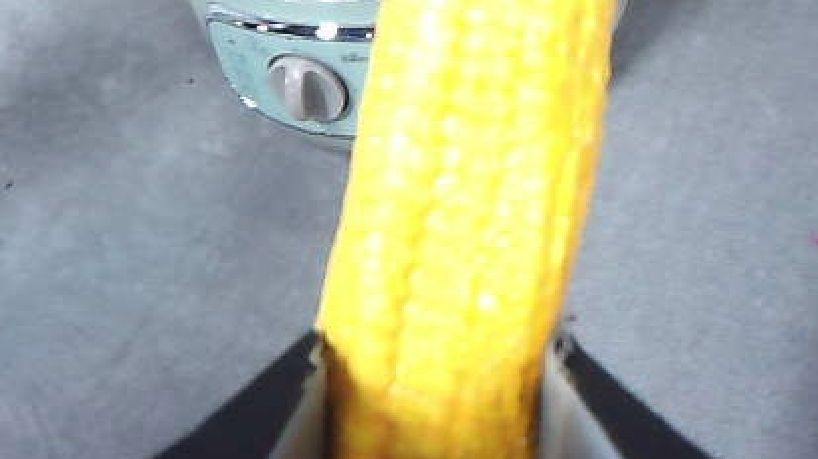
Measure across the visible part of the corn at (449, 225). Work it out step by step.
Physical size ≈ 3.2 cm
Endpoints: (343, 209), (576, 246)
Size in pixels = √((576 − 343)² + (246 − 209)²) = 236 px
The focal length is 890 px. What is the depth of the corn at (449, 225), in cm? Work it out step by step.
Distance = focal length × physical size ÷ size in pixels = 890 × 3.2 ÷ 236 = 12.1 cm
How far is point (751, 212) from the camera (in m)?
0.437
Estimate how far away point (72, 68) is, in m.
0.581
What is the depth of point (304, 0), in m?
0.391
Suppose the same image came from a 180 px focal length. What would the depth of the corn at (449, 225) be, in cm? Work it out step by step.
Distance = focal length × physical size ÷ size in pixels = 180 × 3.2 ÷ 236 = 2.4 cm
